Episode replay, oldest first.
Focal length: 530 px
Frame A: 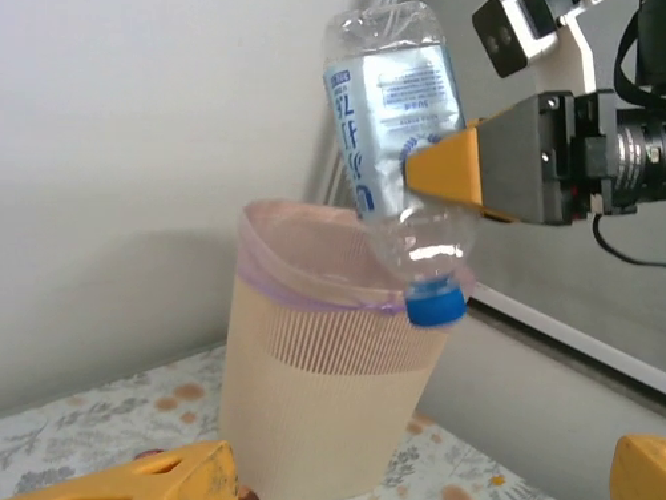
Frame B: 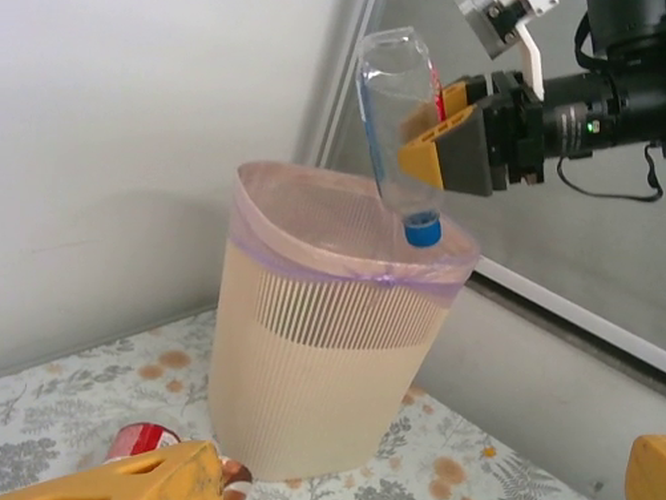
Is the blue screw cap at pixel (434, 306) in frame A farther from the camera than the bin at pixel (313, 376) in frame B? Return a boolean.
false
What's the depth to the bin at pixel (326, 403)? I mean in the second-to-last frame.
54.4 centimetres
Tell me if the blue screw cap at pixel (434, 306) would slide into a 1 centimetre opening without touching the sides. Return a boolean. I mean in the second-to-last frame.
false
